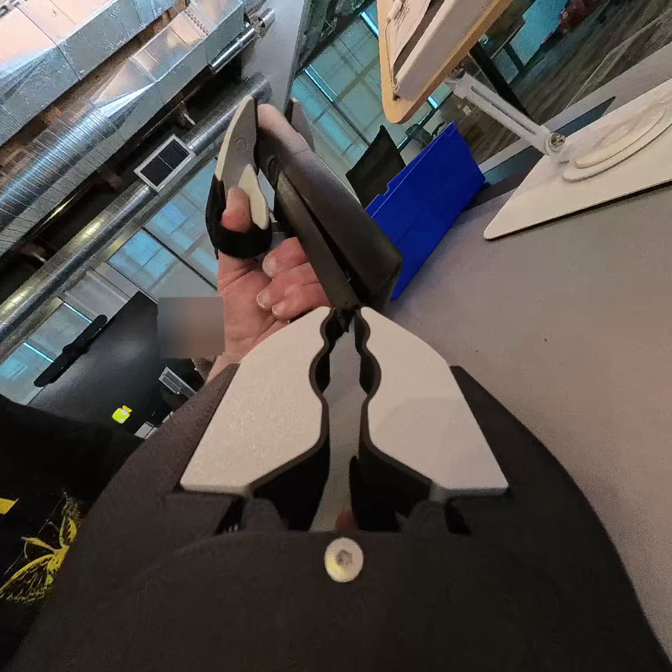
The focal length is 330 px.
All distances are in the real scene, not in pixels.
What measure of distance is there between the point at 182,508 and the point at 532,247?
1.018 feet

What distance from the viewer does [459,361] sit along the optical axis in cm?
24.4

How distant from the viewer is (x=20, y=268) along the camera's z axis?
4027mm

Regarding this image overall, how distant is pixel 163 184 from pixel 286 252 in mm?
4745

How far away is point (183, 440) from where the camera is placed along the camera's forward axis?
7.3cm

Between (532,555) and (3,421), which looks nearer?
(532,555)

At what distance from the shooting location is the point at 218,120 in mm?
4267

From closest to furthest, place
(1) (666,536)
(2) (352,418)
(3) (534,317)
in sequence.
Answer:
1. (1) (666,536)
2. (3) (534,317)
3. (2) (352,418)

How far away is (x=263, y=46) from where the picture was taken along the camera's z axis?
3964mm

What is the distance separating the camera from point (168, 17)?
117.95 inches

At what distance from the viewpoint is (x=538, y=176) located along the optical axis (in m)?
0.359

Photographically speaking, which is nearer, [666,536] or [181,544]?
[181,544]

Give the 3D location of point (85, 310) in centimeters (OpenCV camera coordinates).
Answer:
(-332.8, -33.5, 446.4)

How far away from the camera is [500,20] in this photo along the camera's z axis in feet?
13.872

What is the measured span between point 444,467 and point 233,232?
0.669ft

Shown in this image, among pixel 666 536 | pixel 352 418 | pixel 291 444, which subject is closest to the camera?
pixel 291 444

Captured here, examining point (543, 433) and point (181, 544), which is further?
point (543, 433)

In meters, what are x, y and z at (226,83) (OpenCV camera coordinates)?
(-1.484, -3.466, 4.494)

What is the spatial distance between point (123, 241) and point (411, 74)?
5428 millimetres

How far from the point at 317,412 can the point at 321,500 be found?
0.213m

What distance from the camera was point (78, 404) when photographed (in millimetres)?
3442

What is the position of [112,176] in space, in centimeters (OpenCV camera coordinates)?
(-268.0, -192.5, 400.0)

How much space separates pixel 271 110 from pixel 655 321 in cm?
24.2
